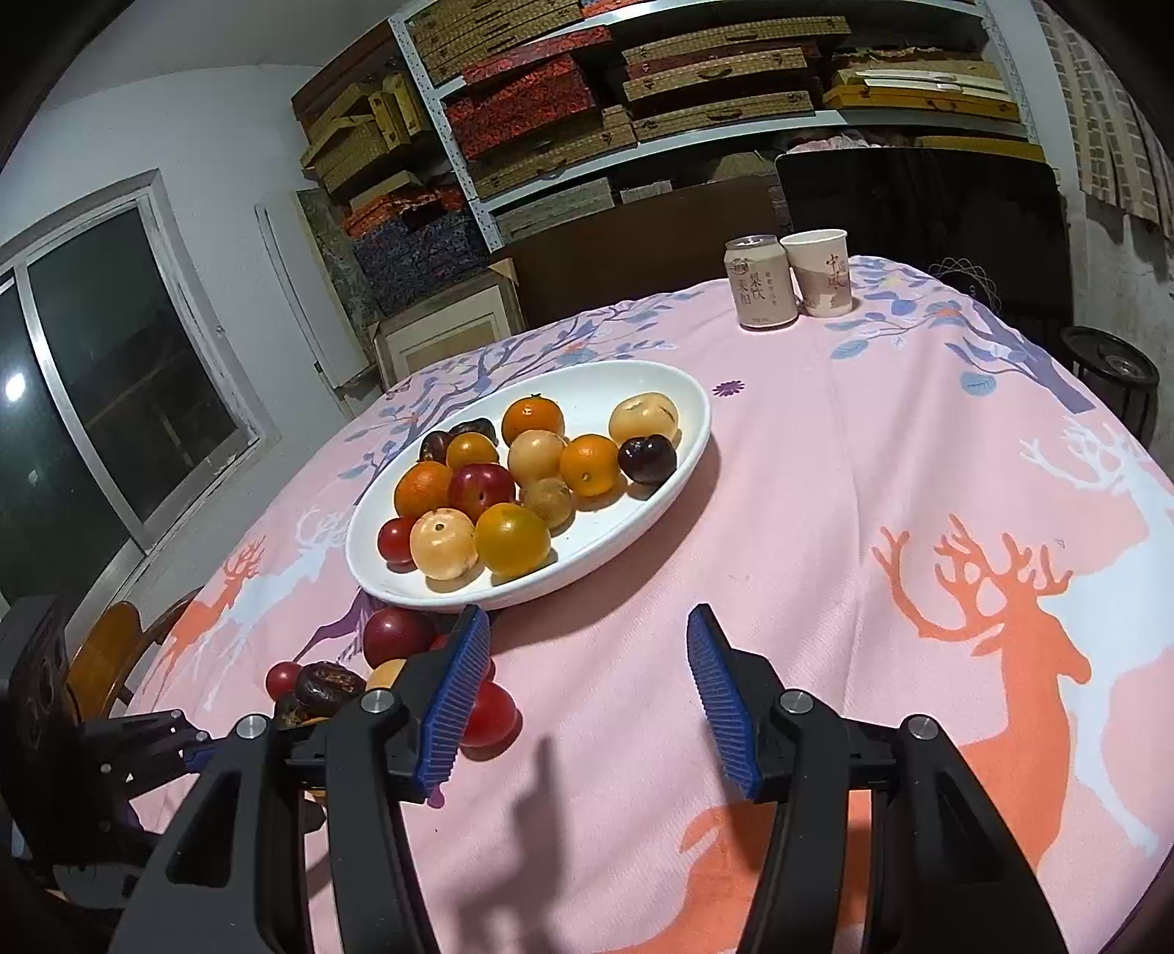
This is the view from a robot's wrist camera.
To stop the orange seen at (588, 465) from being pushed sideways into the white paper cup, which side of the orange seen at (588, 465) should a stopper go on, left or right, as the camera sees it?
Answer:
Right
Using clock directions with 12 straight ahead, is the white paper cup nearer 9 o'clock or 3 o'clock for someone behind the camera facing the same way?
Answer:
3 o'clock
